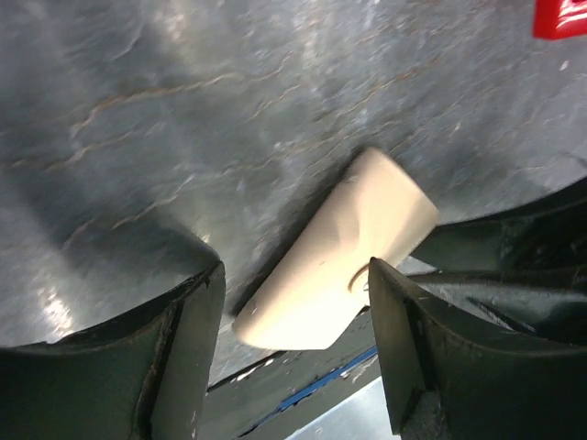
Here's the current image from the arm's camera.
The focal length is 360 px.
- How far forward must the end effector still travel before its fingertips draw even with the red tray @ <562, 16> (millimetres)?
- I'd say 63 millimetres.
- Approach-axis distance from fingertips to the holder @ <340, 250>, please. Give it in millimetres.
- 13 millimetres forward.
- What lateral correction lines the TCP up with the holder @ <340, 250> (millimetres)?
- Close to 21 millimetres to the right.
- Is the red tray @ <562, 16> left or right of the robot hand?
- Confirmed: right.
